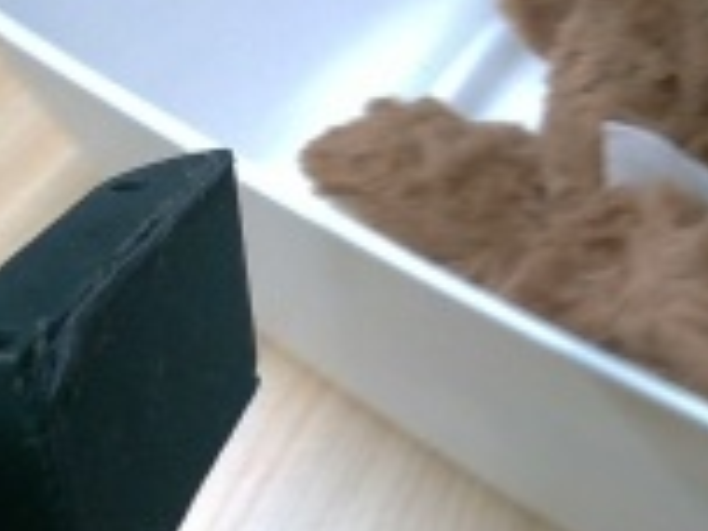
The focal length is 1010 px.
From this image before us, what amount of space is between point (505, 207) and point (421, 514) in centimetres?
8.8

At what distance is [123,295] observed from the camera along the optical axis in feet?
0.266

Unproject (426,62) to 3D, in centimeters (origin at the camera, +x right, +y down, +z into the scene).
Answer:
(2.6, -7.0, 35.0)

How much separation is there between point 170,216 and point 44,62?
0.370ft

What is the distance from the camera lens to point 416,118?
0.269 metres

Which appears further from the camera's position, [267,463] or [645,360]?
[267,463]

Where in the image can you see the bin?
[677, 482]

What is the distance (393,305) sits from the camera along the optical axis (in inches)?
6.57

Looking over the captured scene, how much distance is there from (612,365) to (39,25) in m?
0.193

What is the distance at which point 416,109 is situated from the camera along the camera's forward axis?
0.892ft

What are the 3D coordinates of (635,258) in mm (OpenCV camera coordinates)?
(48, -1, 166)

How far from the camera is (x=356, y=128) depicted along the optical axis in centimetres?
26.9

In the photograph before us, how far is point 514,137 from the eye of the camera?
0.887 feet

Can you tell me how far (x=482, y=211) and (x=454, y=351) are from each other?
9.1 centimetres

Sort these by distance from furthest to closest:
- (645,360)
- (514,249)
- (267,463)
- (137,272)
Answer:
(267,463), (514,249), (645,360), (137,272)

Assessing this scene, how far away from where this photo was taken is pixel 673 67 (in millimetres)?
187

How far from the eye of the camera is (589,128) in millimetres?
212
